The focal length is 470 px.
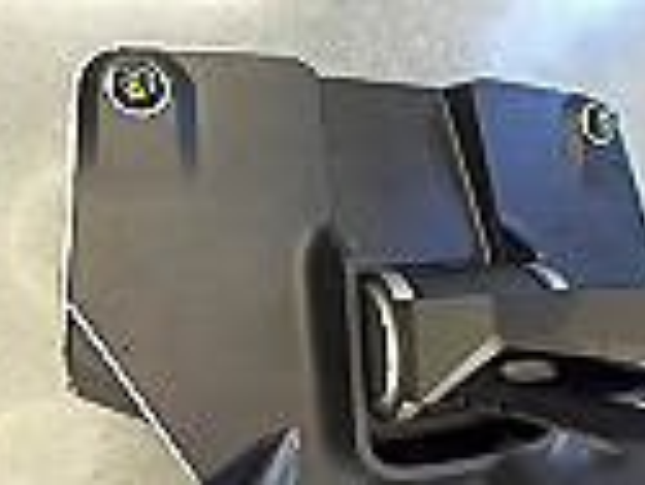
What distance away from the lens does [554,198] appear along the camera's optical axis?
1.794 feet

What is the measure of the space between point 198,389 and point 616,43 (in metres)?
1.152

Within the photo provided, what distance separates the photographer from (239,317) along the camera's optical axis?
1.364 feet

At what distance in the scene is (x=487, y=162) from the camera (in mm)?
537

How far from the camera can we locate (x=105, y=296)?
404 mm

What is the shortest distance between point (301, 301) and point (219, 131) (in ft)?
0.595

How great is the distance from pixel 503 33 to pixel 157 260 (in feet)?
2.792

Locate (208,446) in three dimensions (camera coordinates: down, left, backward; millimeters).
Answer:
(164, 91, -386)

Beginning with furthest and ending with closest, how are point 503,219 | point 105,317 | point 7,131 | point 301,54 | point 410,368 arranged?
1. point 301,54
2. point 7,131
3. point 503,219
4. point 105,317
5. point 410,368

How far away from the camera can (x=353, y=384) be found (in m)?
0.395

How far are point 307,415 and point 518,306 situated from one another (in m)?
0.213

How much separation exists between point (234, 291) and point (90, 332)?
116 mm

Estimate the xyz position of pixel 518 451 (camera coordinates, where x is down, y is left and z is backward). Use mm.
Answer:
(191, -179, -413)

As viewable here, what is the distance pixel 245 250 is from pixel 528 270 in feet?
0.850

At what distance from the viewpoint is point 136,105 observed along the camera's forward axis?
43.5 cm

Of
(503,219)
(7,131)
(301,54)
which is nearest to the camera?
(503,219)

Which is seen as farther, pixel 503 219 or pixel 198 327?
pixel 503 219

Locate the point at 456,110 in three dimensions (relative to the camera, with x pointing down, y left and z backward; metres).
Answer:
(-0.167, -0.170, -0.581)

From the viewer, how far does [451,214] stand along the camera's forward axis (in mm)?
544

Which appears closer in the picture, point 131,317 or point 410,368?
point 410,368

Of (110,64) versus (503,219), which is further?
(503,219)

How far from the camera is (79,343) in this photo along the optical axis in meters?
0.398

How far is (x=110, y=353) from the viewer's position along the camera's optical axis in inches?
15.43
